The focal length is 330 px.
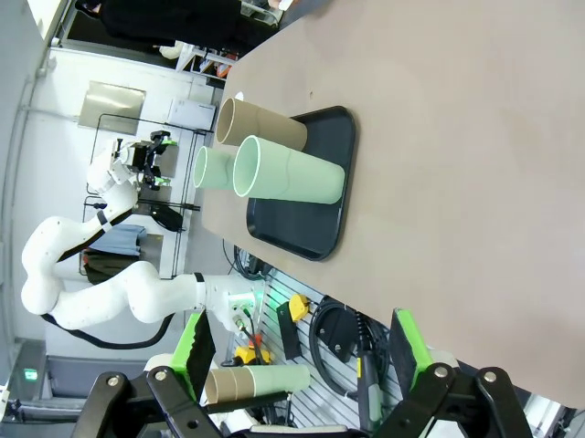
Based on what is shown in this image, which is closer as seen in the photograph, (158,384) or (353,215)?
(158,384)

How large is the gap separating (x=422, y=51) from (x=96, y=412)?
1.642 ft

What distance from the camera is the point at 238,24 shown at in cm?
208.9

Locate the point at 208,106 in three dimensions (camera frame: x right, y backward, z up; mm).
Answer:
(-1144, -4004, 1569)

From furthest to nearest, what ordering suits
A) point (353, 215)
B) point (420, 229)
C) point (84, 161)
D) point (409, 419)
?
point (84, 161)
point (353, 215)
point (420, 229)
point (409, 419)

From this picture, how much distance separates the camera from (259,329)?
0.984 metres

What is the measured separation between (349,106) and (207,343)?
1.582ft

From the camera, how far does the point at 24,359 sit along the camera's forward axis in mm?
3234

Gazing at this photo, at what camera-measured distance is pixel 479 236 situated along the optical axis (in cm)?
32.1

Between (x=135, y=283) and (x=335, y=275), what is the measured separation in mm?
601

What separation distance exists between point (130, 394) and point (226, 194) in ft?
2.925

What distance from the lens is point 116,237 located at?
365.3 cm

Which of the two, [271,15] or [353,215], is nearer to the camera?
[353,215]

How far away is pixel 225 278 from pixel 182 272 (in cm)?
357.5

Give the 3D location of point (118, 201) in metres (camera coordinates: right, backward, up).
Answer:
(-0.519, -0.866, 0.076)

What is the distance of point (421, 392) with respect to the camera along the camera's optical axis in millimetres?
84

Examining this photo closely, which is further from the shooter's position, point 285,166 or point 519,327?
point 285,166

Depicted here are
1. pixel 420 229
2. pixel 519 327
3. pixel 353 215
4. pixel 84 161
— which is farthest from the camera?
pixel 84 161

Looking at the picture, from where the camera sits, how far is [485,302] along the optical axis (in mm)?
303

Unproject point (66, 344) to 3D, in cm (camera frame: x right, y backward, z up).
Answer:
(-320.7, -361.4, -163.2)

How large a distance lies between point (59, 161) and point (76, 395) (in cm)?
342.9

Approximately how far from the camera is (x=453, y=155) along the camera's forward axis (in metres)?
0.355

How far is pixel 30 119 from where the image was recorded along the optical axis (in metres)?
2.945
